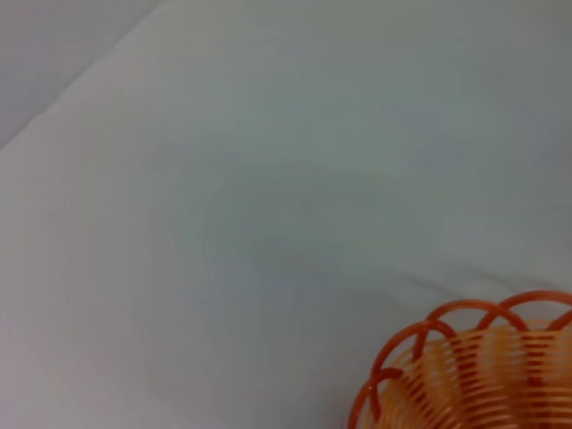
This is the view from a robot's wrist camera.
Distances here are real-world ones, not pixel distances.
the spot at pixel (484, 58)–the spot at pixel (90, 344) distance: 0.29 metres.
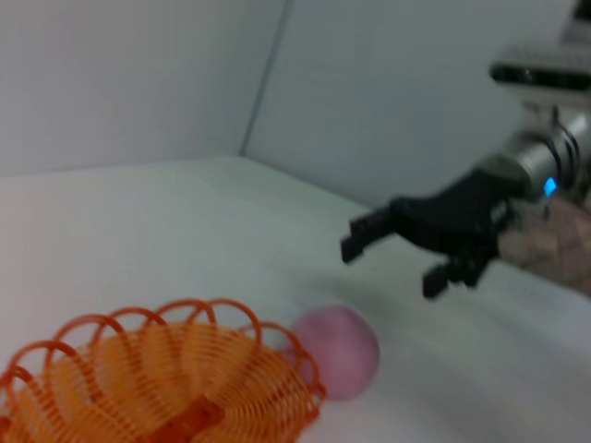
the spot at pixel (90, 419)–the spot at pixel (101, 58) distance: 0.41 metres.
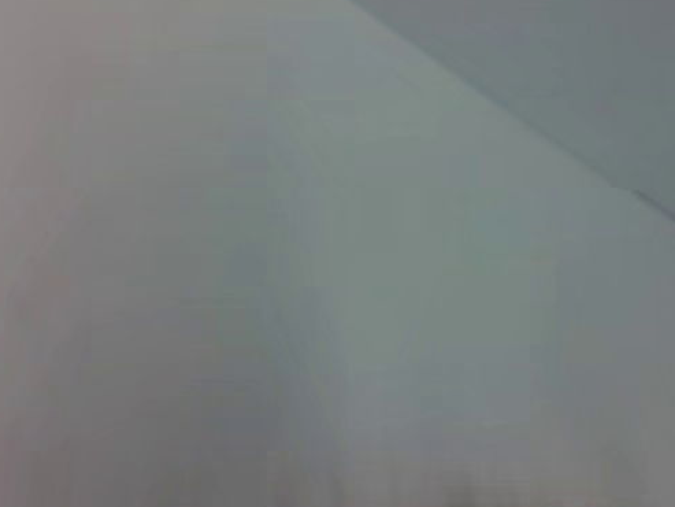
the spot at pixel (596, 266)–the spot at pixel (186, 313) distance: 0.29 metres.
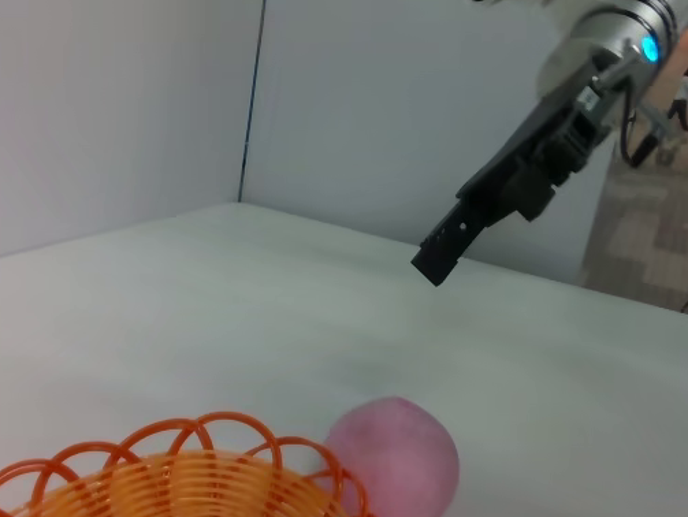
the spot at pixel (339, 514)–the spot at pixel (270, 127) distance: 0.63 metres.
